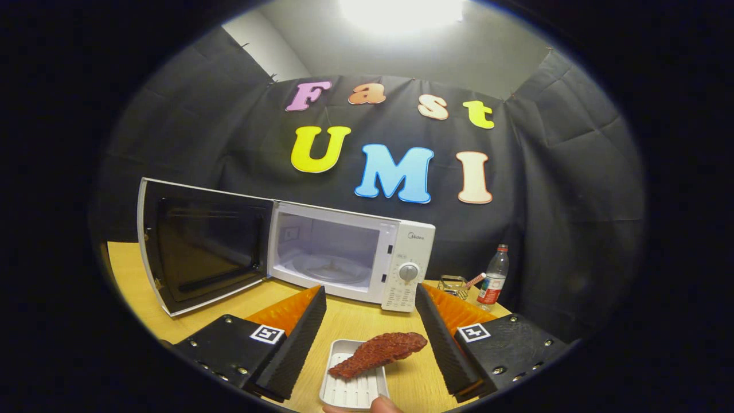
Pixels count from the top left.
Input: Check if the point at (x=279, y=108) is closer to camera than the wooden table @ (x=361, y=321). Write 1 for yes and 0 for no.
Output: 0
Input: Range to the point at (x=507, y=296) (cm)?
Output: 62.8 cm
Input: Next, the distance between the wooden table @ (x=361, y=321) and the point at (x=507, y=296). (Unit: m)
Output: 0.748 m
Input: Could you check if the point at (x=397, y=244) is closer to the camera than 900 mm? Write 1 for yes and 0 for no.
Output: 1
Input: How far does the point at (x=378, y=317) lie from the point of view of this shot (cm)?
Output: 33.9 cm
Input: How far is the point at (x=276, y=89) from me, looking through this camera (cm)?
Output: 95.6 cm
